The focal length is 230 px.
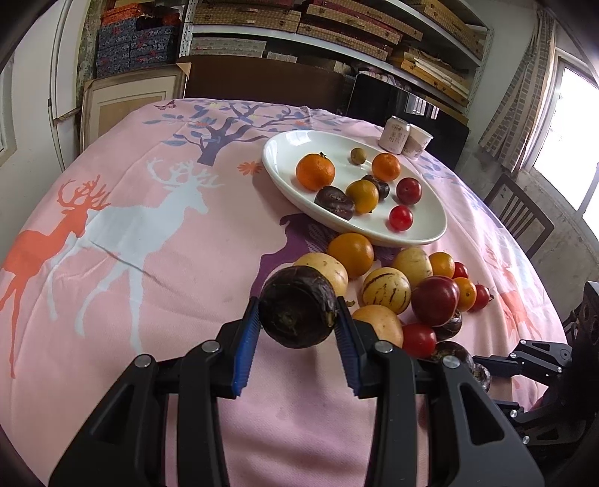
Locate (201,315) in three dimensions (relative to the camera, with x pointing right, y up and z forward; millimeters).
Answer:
(-62, -45, 138)

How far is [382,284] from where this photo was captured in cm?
16.0

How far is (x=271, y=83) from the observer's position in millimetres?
966

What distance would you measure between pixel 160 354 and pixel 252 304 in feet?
0.221

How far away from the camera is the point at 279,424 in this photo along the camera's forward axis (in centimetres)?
10.0

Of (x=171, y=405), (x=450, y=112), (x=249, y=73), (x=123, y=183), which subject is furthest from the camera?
(x=450, y=112)

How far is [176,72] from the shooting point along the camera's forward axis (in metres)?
0.770

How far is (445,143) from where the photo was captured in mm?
1233

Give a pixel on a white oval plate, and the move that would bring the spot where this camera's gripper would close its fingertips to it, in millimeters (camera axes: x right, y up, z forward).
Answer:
[288,150], offset (-10, 170, 173)

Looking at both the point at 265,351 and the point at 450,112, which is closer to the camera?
the point at 265,351

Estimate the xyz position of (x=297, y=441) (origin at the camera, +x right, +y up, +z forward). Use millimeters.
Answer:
(0, -107, 93)

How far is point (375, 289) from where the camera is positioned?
0.162m

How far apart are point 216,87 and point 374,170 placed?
41.03 inches

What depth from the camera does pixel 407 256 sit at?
0.606ft

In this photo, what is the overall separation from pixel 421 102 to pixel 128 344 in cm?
157.2

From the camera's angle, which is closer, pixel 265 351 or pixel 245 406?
pixel 245 406

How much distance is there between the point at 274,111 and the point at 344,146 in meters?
0.257

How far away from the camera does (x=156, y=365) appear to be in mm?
64
